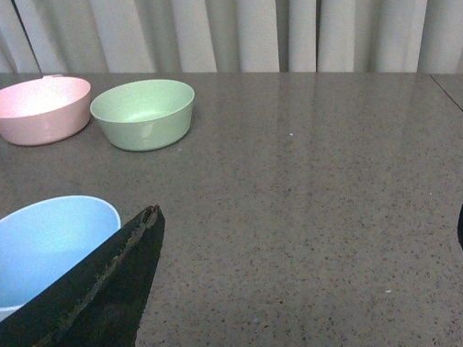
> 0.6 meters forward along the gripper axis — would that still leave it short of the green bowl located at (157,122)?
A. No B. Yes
A
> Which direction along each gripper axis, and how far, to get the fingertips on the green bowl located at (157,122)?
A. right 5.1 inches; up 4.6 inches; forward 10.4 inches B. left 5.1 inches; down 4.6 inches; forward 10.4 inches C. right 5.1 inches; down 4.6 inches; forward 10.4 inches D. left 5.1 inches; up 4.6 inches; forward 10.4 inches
B
